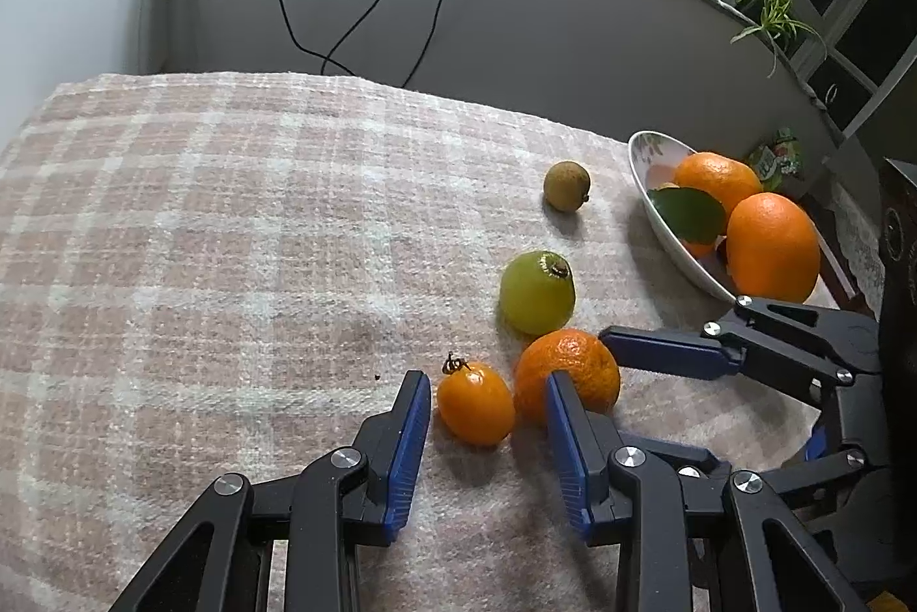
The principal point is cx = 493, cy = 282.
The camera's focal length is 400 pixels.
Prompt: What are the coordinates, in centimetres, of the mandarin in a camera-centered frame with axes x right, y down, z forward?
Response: (3.2, 2.6, 13.3)

